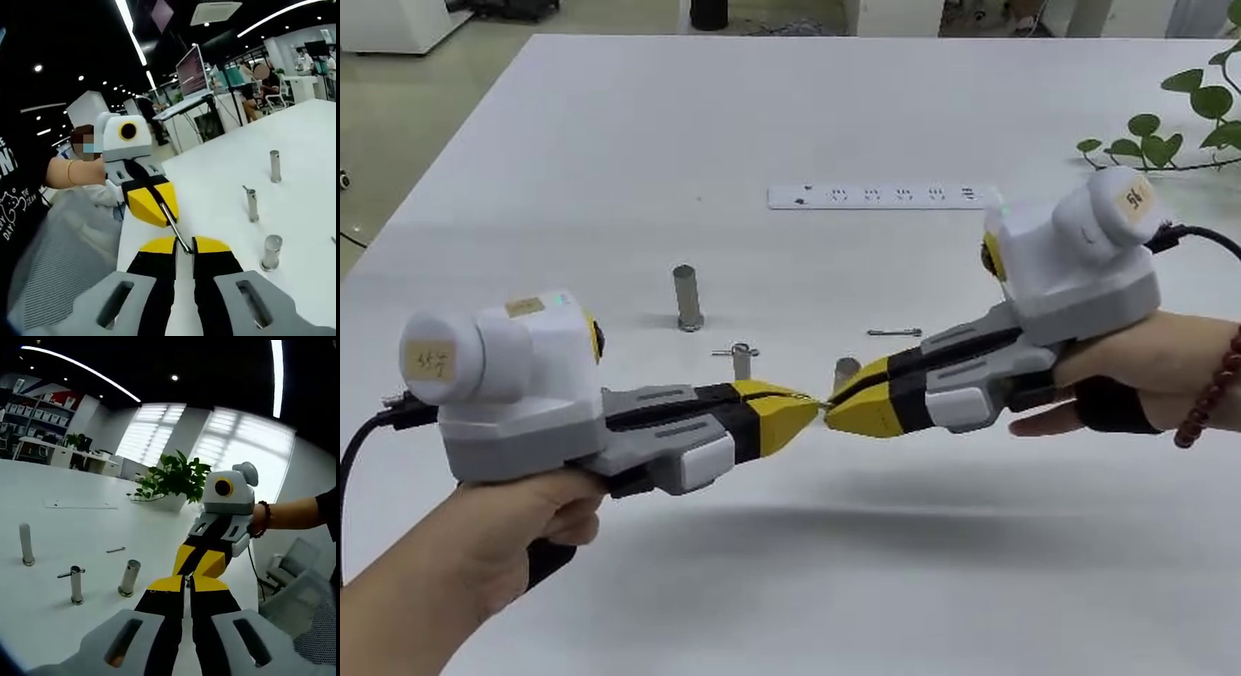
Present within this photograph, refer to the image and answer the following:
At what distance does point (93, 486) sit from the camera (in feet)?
2.292

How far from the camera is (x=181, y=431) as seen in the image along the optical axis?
2.866m

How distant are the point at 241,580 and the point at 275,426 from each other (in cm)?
294.9

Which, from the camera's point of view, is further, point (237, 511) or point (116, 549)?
point (116, 549)

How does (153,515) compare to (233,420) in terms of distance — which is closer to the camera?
(153,515)

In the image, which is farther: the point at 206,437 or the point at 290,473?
the point at 206,437

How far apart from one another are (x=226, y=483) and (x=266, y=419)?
3054 millimetres

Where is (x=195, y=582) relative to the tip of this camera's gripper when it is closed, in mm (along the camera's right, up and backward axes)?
(2, 8, 22)

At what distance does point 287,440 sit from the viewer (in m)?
1.823

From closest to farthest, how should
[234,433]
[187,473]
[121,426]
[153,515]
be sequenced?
[153,515] → [187,473] → [234,433] → [121,426]

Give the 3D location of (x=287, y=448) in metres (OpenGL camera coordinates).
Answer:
(2.090, 1.081, -1.830)

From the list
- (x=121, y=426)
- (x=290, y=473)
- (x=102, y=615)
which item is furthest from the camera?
(x=121, y=426)

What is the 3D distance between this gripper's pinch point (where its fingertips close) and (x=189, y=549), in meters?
0.051

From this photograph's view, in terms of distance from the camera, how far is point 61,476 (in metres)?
0.606

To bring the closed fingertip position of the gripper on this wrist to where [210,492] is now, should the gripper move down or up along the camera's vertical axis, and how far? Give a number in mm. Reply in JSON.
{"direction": "up", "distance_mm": 83}

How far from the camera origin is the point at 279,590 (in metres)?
1.262

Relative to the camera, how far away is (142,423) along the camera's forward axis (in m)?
3.689

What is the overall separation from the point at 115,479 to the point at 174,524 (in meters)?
0.712

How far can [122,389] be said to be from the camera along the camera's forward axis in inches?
115.34

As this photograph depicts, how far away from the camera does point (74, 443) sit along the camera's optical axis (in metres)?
2.549

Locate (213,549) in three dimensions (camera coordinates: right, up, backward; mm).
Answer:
(48, -45, -151)

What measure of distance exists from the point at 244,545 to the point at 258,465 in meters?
2.561

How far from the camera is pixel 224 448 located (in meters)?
2.449

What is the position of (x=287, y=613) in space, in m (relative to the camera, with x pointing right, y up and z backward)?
(0.257, -0.240, -0.182)

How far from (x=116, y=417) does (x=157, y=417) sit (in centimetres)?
200.7

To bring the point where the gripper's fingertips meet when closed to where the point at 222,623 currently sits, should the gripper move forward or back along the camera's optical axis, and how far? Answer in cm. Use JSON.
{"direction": "back", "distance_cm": 6.8}

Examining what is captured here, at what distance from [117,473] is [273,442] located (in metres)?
3.331
